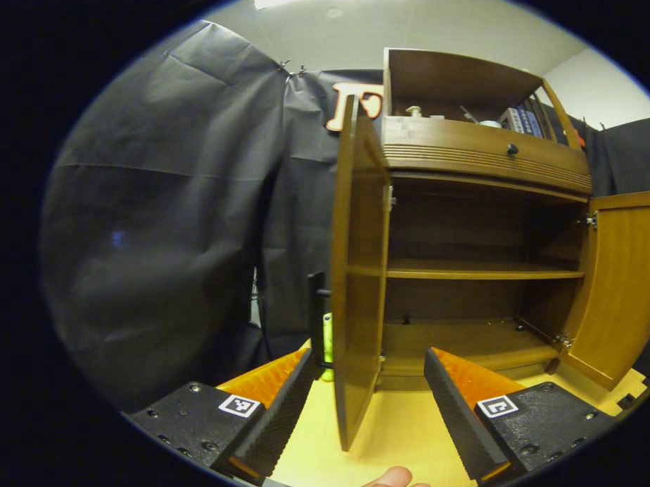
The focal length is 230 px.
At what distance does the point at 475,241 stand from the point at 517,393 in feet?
2.480

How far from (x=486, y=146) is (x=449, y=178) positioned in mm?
121

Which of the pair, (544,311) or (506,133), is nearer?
(506,133)

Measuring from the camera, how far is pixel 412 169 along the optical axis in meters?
0.375

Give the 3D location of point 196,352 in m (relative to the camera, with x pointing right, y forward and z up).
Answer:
(-0.362, 0.462, -0.312)

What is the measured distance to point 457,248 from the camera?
0.682 meters

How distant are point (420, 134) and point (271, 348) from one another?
857 mm

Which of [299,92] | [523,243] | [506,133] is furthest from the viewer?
[299,92]

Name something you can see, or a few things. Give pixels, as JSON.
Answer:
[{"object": "pale wooden floor", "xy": [400, 430]}, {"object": "black cloth wall", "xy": [152, 226]}, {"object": "small square black-and-white marker", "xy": [239, 405]}]

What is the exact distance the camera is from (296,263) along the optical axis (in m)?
0.770

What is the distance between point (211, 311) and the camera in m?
0.520

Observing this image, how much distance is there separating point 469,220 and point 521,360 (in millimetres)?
544

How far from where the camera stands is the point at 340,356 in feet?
0.504

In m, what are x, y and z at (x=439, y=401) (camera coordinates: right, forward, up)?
(0.056, 0.082, -0.098)

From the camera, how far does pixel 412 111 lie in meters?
0.581

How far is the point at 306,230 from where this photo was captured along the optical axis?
78.3 centimetres

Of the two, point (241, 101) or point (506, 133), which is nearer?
point (506, 133)

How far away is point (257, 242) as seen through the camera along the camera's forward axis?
2.216 feet
